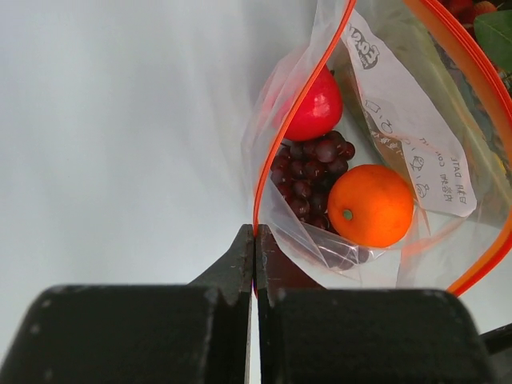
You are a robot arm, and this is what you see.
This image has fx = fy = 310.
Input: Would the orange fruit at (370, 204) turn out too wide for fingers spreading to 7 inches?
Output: No.
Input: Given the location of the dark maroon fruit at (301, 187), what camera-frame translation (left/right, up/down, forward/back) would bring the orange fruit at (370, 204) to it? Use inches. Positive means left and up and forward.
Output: [2.0, 0.5, 1.5]
